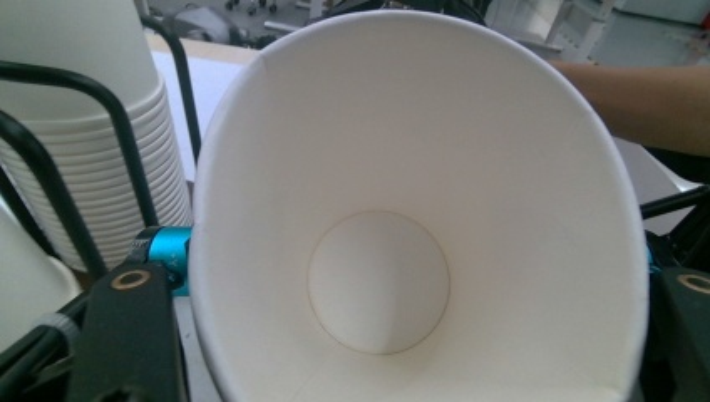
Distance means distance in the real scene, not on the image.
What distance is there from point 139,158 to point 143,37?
5.6 cm

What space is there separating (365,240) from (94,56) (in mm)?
128

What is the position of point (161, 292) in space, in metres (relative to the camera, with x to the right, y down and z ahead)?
(-0.035, 0.016, 0.065)

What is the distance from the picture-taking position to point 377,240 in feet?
0.460

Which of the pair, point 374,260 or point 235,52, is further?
point 235,52

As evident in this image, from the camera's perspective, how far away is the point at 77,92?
14.2 cm

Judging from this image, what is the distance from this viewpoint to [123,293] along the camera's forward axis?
63mm

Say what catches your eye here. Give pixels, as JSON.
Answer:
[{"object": "cup", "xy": [419, 208]}]

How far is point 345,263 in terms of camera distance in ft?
0.449

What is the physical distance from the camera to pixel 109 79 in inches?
5.79

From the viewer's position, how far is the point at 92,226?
0.179 m

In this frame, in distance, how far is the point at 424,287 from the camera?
0.439ft

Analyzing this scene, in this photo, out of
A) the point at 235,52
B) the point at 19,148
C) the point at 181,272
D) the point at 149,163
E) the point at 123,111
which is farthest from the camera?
the point at 235,52

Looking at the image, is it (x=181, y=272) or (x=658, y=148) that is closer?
(x=181, y=272)

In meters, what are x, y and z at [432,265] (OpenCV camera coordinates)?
(0.029, 0.024, 0.136)

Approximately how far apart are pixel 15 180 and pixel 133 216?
0.052m

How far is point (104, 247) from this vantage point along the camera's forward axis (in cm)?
18.9

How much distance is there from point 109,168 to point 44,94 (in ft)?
0.120
